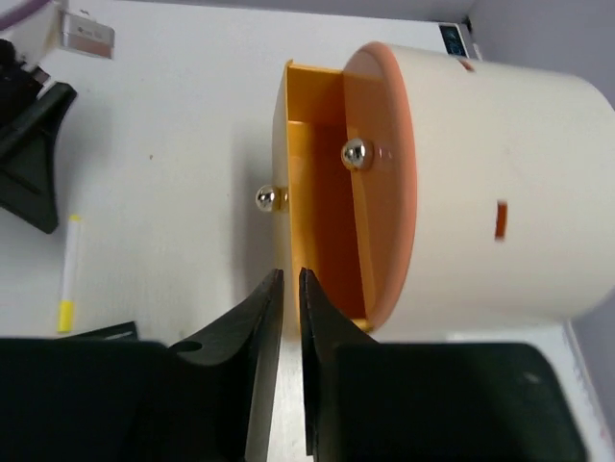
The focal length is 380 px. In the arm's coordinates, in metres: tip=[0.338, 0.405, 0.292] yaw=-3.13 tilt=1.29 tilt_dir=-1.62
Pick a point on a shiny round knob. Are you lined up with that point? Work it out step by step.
Shiny round knob: at (357, 153)
Going straight down, the gripper lands at: (248, 349)
Error right in the image ≈ 0.051 m
Error up in the image ≈ 0.104 m
Image right, in the arm's axes = (cos(yaw), sin(yaw)) = (cos(-3.13), sin(-3.13)) = (-1.000, -0.012)
Image up, in the arm's axes = (-sin(yaw), cos(yaw)) = (0.012, -1.000)
Move = error right × image right + error up × image up = 0.051 × (-1.000, -0.012) + 0.104 × (0.012, -1.000) = (-0.050, -0.105) m
Target = tip + move = (0.338, 0.405) + (-0.050, -0.105) = (0.288, 0.300) m
Distance to move = √((-0.050)² + (-0.105)²) = 0.116 m
Lined up (within 0.02 m)? 0.116 ≥ 0.02, so no
